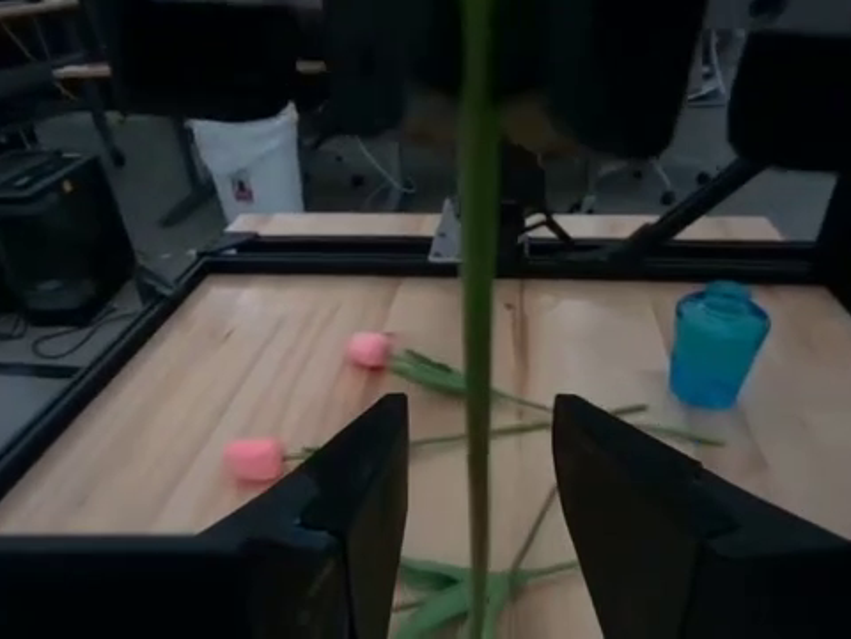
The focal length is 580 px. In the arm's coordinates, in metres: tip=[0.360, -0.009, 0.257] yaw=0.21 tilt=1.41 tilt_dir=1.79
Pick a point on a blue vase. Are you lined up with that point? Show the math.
Blue vase: at (722, 320)
Spot straight below the gripper: below the picture
Offset right in the picture ≈ 0.203 m
Offset up in the picture ≈ 0.298 m
Picture right, in the arm's axes = (cos(yaw), sin(yaw)) = (cos(0.21), sin(0.21)) = (0.978, 0.208)
Picture up, in the arm's axes = (-sin(yaw), cos(yaw)) = (-0.208, 0.978)
Move = offset right × picture right + offset up × picture up = 0.203 × (0.978, 0.208) + 0.298 × (-0.208, 0.978) = (0.137, 0.334) m
New position = tip + move = (0.360, -0.009) + (0.137, 0.334) = (0.497, 0.325) m
Distance to move = √(0.137² + 0.334²) = 0.361 m
Lined up (within 0.02 m)? 0.361 ≥ 0.02, so no
